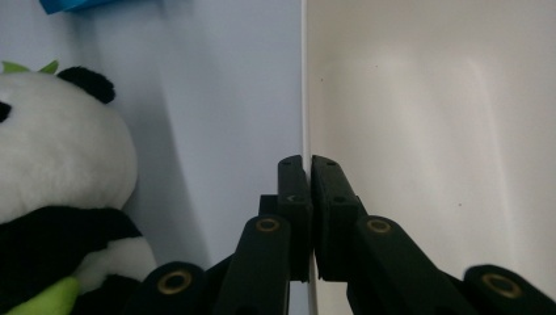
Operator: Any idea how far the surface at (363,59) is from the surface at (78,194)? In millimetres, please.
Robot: Approximately 227 mm.
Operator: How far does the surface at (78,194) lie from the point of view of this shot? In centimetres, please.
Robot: Roughly 16.2 cm.
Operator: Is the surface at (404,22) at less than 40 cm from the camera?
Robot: Yep.
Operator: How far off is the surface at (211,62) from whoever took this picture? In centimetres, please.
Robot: Looks like 26.3 cm.
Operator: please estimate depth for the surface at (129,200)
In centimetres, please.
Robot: 24.0 cm or so.
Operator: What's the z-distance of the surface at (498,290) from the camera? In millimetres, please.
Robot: 52 mm.
